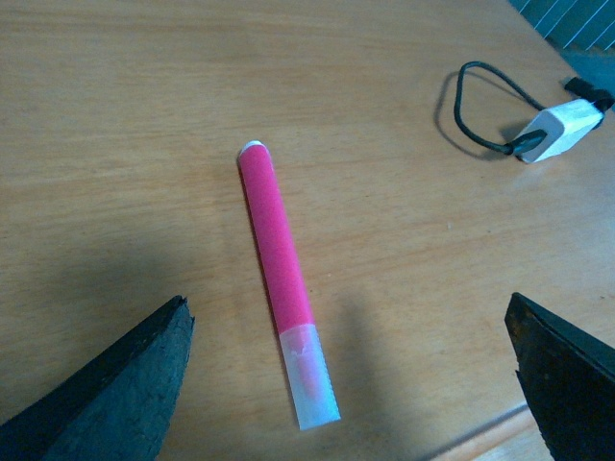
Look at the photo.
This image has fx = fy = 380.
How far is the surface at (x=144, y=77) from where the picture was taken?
I'd say 21.2 cm.
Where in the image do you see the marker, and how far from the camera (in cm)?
(x=286, y=284), 15.4 cm
